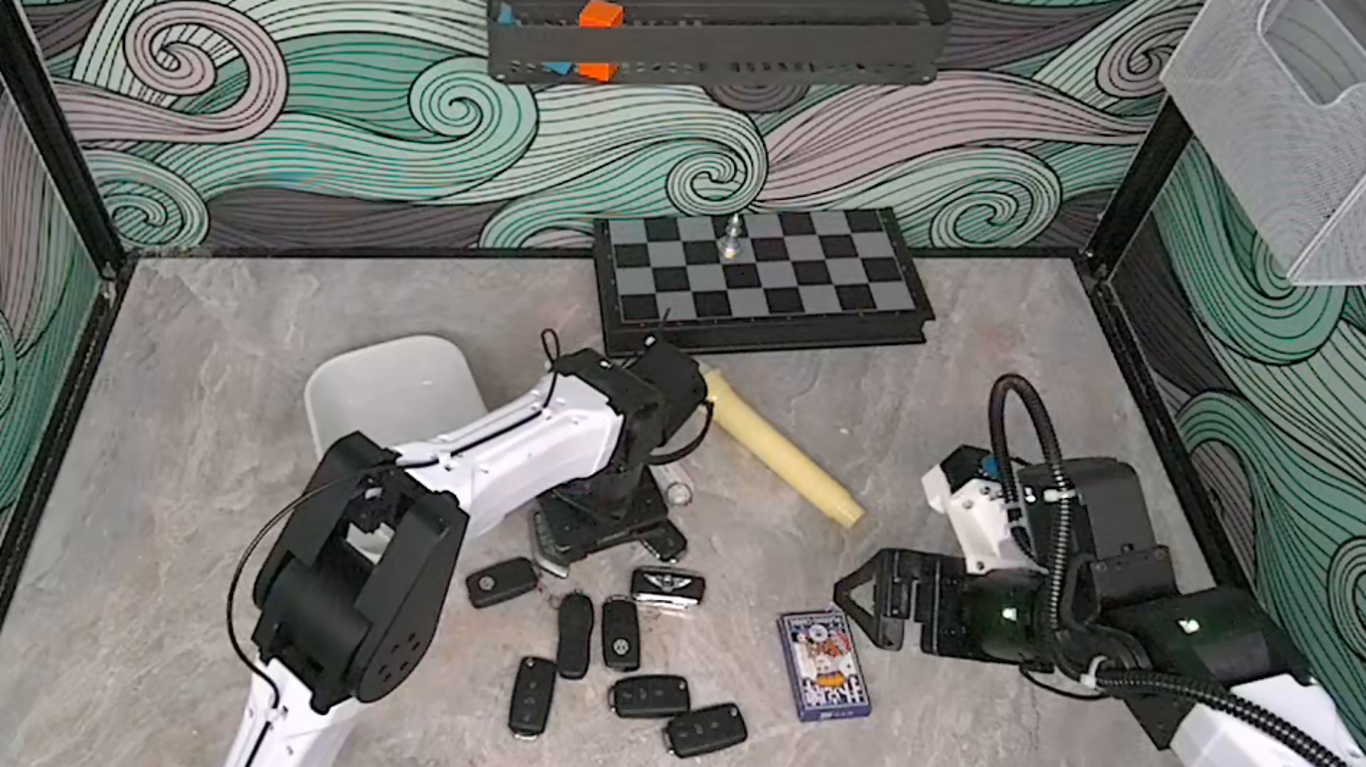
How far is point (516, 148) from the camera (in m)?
1.176
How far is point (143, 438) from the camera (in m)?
1.074
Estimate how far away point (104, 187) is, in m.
1.204
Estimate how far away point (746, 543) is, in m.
0.996
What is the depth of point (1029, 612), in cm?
64.9
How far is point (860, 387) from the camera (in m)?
1.118
